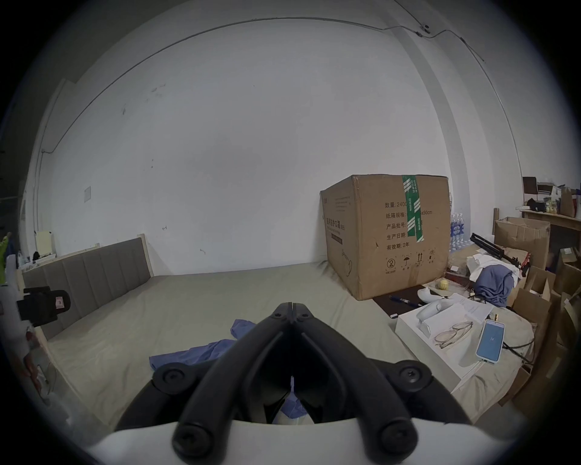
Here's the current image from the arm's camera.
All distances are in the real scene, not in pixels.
The segment joining the spot at <175, 167> and the spot at <248, 292> has a length of 111.0 cm.
When the spot at <248, 292> and the spot at <304, 113> are compared by distance to the camera, the closer is the spot at <248, 292>.
The photo places the spot at <412, 206> at a depth of 58.0 cm.
The spot at <405, 234> has a depth from the camera of 59.4 cm.
The z-distance from the camera to the spot at <212, 160> is 111.5 cm.
The spot at <175, 167> is at a depth of 110.7 cm.
As the crow flies, the spot at <405, 234> to the spot at <412, 206> is 12.1 cm.
The spot at <210, 134> lies at roughly 108.6 cm from the camera.
